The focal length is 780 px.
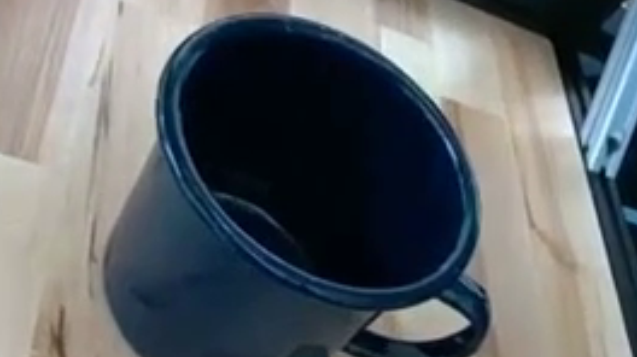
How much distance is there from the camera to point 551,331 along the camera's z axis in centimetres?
35.8

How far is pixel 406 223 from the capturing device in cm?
26.1

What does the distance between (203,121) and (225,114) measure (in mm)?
12

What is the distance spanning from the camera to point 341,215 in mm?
288

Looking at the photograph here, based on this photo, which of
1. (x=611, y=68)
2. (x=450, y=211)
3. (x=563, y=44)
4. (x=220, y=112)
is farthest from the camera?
(x=563, y=44)

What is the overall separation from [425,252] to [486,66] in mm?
250

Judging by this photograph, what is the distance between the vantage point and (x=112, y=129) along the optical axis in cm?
31.2

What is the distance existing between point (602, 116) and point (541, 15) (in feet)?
0.280

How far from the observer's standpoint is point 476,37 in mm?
481

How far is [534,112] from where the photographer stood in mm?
460

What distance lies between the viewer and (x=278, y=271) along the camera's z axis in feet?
0.635

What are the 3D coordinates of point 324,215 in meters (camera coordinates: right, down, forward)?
(0.002, 0.014, 0.293)

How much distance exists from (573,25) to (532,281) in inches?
8.18

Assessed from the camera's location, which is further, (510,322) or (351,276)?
(510,322)

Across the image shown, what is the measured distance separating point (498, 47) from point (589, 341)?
196 mm

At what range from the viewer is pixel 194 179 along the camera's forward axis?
0.650ft

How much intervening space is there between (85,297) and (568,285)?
9.24 inches

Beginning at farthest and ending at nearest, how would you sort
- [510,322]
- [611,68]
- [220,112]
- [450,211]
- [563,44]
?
1. [563,44]
2. [611,68]
3. [510,322]
4. [220,112]
5. [450,211]

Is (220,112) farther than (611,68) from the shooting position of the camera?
No

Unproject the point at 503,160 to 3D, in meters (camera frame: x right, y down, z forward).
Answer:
(0.097, -0.009, 0.419)

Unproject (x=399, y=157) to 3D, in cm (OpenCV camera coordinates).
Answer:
(2.7, -0.6, 26.5)

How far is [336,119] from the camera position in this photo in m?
0.273

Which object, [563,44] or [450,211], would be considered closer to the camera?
[450,211]
